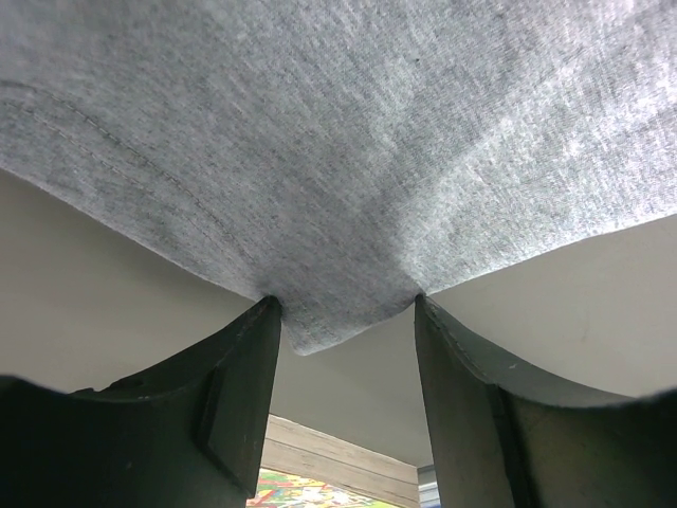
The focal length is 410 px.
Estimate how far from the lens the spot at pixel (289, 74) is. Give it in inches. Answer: 3.6 in
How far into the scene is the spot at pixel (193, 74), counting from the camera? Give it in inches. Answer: 3.6 in
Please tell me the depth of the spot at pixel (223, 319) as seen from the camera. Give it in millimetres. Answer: 164 mm
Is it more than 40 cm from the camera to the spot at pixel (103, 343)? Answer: No
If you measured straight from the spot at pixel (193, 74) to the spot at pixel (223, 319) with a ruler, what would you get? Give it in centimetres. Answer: 9.9 cm
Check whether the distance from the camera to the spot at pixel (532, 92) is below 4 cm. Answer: No
